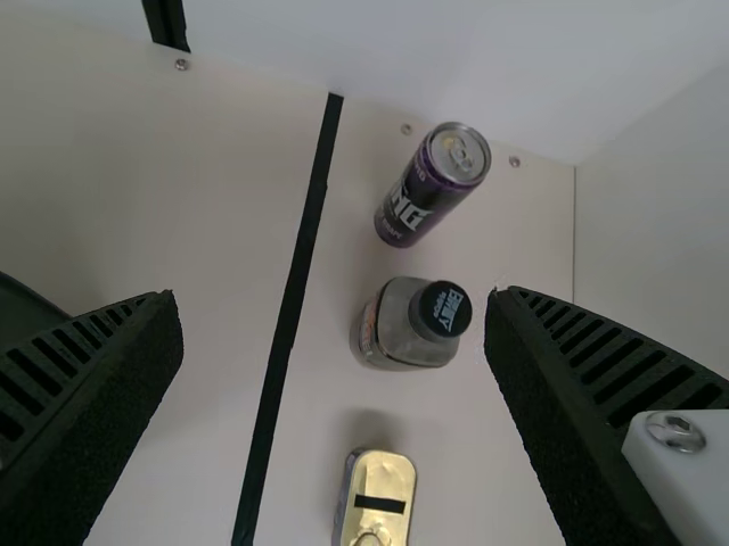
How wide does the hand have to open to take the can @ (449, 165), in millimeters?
51 mm.
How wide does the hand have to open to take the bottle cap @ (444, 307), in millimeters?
37 mm.
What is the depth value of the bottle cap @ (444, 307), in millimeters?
294 mm.
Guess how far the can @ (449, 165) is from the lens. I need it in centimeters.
34.4 cm.
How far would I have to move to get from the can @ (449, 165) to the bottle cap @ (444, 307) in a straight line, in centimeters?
11.7 cm.
